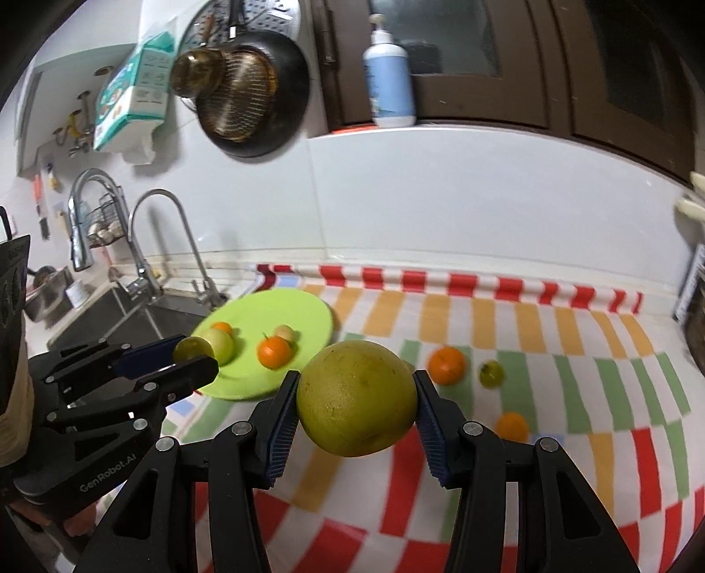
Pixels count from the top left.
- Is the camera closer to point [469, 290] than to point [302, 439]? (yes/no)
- No
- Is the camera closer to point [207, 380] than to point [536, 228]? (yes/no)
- Yes
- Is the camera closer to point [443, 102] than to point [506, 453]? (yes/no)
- No
